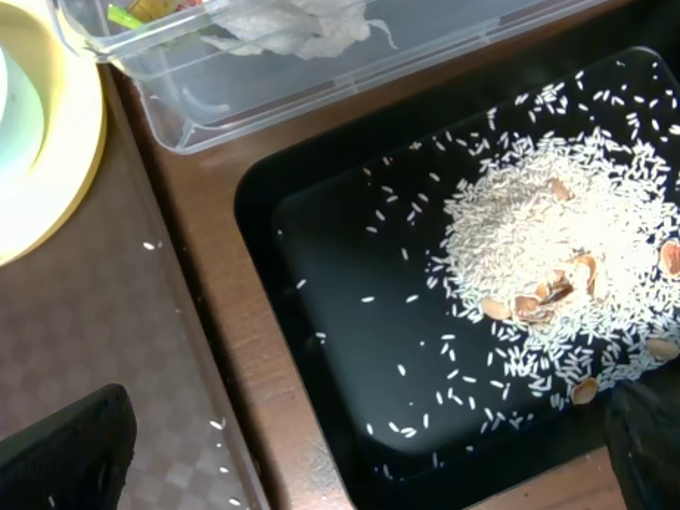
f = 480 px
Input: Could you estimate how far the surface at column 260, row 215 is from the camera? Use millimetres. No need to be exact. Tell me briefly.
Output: 271 mm.
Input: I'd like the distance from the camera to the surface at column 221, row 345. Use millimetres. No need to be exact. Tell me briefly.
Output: The depth is 266 mm.
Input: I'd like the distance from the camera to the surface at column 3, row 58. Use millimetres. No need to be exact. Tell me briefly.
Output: It's 250 mm away.
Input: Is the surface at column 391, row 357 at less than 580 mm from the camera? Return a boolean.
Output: True
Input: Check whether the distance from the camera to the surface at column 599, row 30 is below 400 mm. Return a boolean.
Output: True
